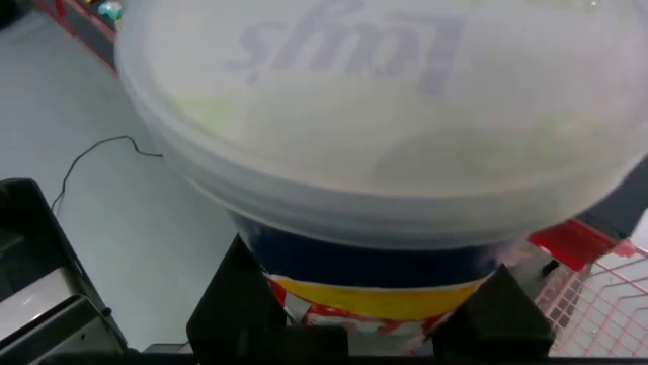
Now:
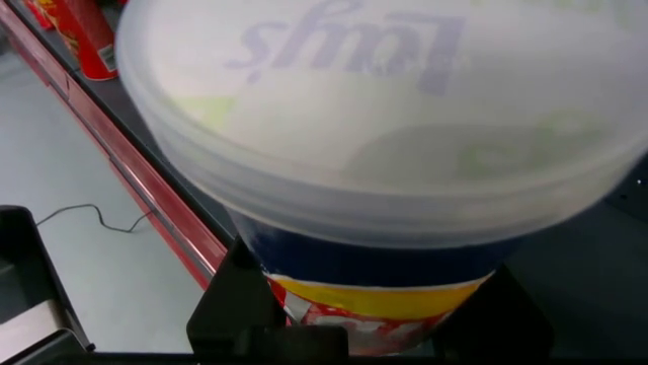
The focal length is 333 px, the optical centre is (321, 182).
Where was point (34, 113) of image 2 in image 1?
[64, 63]
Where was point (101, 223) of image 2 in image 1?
[136, 150]
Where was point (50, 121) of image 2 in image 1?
[78, 69]
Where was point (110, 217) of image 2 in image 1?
[142, 146]
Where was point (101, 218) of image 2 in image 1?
[135, 146]
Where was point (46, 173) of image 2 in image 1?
[81, 114]
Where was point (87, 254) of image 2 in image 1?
[126, 177]
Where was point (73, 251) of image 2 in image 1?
[113, 175]
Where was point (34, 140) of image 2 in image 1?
[67, 87]
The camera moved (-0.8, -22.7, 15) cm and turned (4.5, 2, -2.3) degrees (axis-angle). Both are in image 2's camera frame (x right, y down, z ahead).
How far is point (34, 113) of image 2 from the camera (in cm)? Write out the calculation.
Same point in image 1: (64, 63)
Lens distortion: small
Corrected for the turn = (64, 63) rotated by (-4.5, -2, 2.3) degrees = (57, 79)
Parallax in y = 79 − 113 = -34 px
Pixels from centre = 79 − 182 = -103 px
Depth = (focal length × move down − pixels from centre × move ahead) ÷ parallax = (333 × (-22.7) − (-103) × 15) ÷ (-34) = (-7559.1 − (-1545)) ÷ (-34) = -6014.1 ÷ (-34) = 176.9 cm
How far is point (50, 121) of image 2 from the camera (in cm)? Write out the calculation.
Same point in image 1: (78, 69)
Lens distortion: small
Corrected for the turn = (78, 69) rotated by (-4.5, -2, 2.3) degrees = (70, 85)
Parallax in y = 85 − 121 = -36 px
Pixels from centre = 85 − 182 = -97 px
Depth = (focal length × move down − pixels from centre × move ahead) ÷ parallax = (333 × (-22.7) − (-97) × 15) ÷ (-36) = (-7559.1 − (-1455)) ÷ (-36) = -6104.1 ÷ (-36) = 169.6 cm
